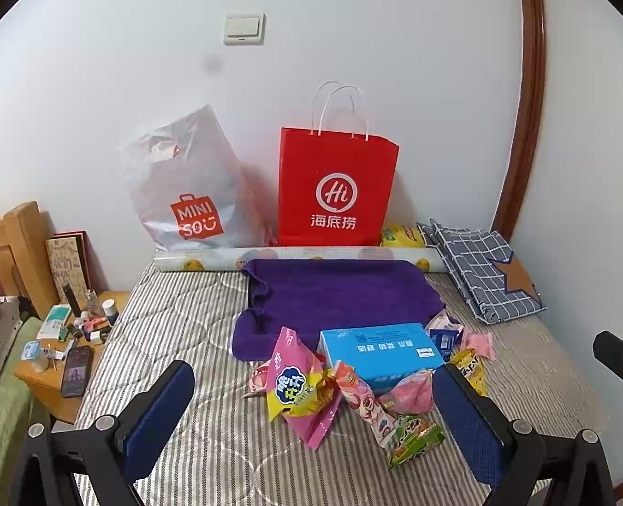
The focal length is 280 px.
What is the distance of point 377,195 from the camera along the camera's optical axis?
581mm

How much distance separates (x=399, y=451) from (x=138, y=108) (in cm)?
81.7

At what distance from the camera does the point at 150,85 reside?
0.506m

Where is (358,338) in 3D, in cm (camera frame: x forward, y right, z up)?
(35.2, 6.1, -11.0)

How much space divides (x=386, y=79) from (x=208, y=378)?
714mm

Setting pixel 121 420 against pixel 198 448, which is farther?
pixel 198 448

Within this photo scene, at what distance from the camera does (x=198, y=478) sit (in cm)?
21.2

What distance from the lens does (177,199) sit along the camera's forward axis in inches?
19.40

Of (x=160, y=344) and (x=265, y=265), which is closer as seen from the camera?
(x=160, y=344)

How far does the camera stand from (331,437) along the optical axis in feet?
0.916

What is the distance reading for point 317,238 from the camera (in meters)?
0.621

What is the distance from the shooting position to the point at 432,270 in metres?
0.631

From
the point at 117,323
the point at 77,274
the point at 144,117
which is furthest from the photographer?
the point at 77,274

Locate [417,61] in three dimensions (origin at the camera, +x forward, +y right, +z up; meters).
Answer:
(0.557, 0.259, 0.486)

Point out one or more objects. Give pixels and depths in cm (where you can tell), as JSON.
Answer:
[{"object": "red paper bag", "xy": [335, 191], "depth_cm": 57.2}, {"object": "wooden nightstand", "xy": [55, 384]}, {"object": "purple towel", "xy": [340, 297], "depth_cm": 51.8}, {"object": "grey Miniso plastic bag", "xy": [183, 195], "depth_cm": 48.9}, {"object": "green packet", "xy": [414, 437], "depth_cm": 24.0}, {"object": "blue box", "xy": [379, 350], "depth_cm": 33.6}]

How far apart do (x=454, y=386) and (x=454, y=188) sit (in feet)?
2.566

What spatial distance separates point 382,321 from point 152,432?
443 millimetres

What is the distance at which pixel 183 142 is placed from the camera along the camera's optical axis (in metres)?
0.411
